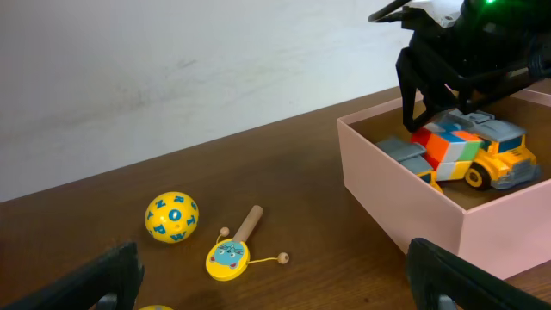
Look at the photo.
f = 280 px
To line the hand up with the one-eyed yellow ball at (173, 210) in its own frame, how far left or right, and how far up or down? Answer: Left by 0.122 m / down by 0.132 m.
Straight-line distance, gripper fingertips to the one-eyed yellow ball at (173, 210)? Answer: 0.267 m.
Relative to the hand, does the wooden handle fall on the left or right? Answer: Left.
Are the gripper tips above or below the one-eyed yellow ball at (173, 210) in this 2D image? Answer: Below.
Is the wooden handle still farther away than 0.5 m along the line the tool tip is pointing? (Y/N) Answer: N.
